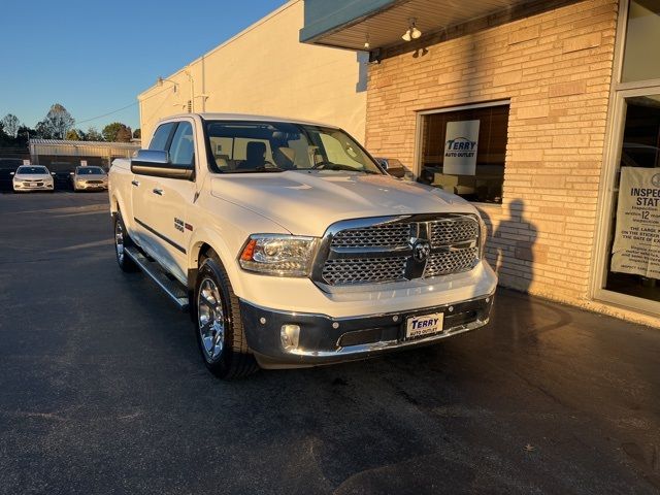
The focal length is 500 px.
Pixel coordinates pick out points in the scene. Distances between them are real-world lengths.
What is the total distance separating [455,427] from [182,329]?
2829mm

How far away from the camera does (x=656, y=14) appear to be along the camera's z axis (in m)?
5.13

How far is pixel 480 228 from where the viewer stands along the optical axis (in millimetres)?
3764

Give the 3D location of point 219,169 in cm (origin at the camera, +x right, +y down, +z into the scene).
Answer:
(-91, -64, 411)

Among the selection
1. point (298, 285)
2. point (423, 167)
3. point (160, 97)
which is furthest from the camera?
point (160, 97)

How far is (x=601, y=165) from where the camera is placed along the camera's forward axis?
5.54m

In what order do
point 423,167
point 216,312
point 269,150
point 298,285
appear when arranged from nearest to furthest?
1. point 298,285
2. point 216,312
3. point 269,150
4. point 423,167

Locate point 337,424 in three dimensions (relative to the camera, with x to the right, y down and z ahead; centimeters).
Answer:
(5, 111, 316)

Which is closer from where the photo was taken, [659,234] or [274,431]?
[274,431]

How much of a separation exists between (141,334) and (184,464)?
89.5 inches

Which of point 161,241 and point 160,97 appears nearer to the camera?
point 161,241

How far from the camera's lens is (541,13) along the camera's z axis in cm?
607

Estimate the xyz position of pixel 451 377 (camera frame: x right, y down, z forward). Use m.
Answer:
(0.94, 1.01, 3.88)

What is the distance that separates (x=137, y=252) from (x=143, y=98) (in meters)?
29.3

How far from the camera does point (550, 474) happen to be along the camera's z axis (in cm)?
270

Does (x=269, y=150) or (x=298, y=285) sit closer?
(x=298, y=285)

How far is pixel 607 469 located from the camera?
2762 millimetres

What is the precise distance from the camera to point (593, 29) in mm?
5520

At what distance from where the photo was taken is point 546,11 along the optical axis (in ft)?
19.8

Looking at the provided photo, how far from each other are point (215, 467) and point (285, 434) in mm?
485

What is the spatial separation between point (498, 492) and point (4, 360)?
382cm

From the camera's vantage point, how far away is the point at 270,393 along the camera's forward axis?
11.6 ft

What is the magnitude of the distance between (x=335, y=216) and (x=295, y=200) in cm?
35
